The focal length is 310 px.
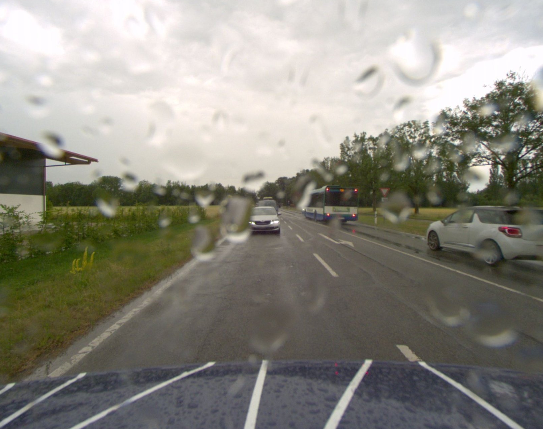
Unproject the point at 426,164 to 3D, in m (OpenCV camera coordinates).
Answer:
(17.05, -5.55, 33.84)

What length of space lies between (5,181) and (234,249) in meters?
28.4

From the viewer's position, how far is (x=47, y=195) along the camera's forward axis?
37552mm

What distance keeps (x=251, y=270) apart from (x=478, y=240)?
18.6 ft

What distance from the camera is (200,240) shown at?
13.2 metres

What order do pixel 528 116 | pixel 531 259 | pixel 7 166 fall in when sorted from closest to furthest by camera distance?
pixel 531 259 → pixel 528 116 → pixel 7 166

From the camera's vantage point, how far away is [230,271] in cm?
754

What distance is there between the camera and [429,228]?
21102 millimetres

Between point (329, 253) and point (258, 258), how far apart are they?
2381 millimetres

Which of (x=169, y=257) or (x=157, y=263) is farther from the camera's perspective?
(x=169, y=257)

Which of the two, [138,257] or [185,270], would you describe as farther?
[138,257]

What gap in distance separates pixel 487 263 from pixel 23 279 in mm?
11984

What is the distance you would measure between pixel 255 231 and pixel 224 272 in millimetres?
7828

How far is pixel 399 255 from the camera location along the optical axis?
31.1 ft

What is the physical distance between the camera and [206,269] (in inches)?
314

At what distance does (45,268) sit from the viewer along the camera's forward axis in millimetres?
9261

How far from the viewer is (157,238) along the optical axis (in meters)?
17.7

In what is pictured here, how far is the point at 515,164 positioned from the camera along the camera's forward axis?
72.0 ft

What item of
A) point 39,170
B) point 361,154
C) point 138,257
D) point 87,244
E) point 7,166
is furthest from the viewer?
point 361,154

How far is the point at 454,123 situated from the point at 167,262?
22355mm

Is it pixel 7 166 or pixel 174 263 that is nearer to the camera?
pixel 174 263

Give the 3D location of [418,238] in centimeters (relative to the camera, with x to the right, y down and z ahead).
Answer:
(707, 113, 1483)

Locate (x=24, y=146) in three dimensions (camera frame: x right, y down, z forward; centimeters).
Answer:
(-2099, -572, 2541)
